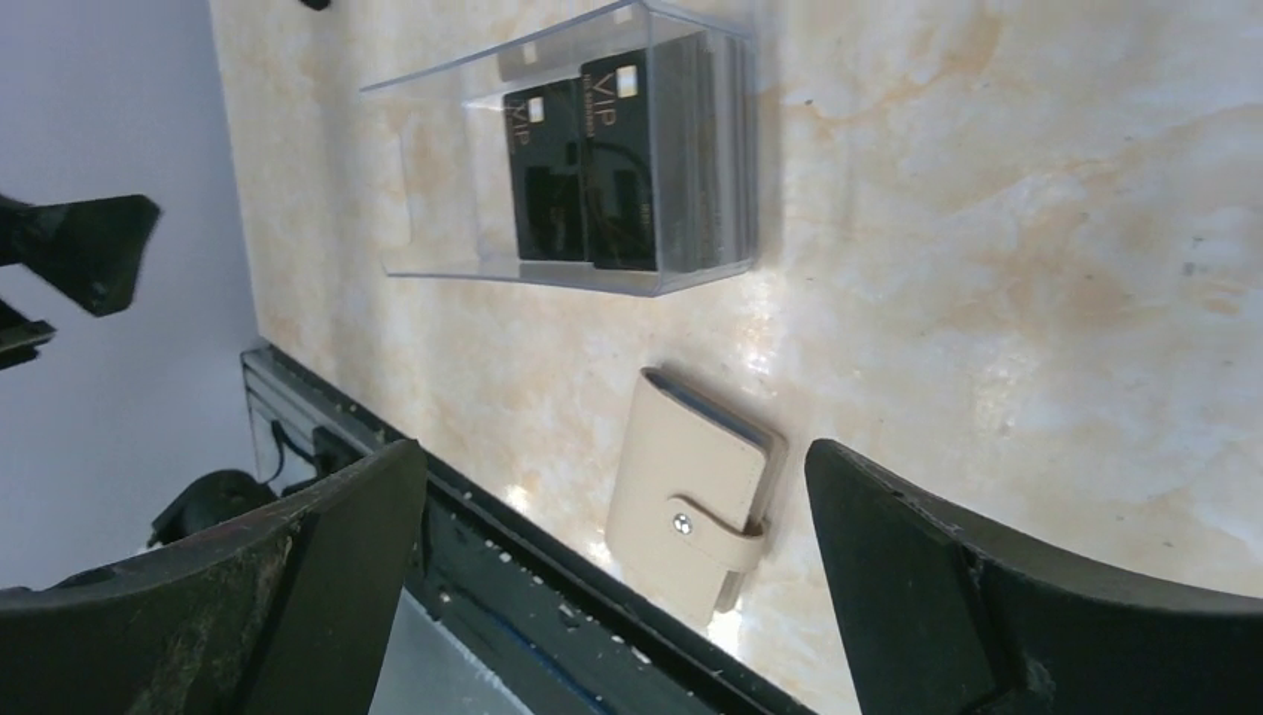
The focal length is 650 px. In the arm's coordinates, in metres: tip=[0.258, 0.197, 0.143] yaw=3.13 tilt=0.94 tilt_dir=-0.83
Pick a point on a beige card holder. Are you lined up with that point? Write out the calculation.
Beige card holder: pixel (690, 487)
Spot straight below the gripper: (855, 357)
Error right in the picture ≈ -0.065 m
Error up in the picture ≈ -0.070 m
Picture right, in the arm's axes = (cos(yaw), sin(yaw)) = (cos(3.13), sin(3.13)) = (-1.000, 0.012)
Picture up, in the arm's axes = (-sin(yaw), cos(yaw)) = (-0.012, -1.000)
Move = error right * picture right + error up * picture up = -0.065 * (-1.000, 0.012) + (-0.070) * (-0.012, -1.000) = (0.066, 0.069) m
Target = tip + move = (0.258, 0.197) + (0.066, 0.069) = (0.324, 0.266) m
Length of the move = sqrt(0.066^2 + 0.069^2) = 0.095 m
Lined up (within 0.02 m)? 0.095 >= 0.02, so no
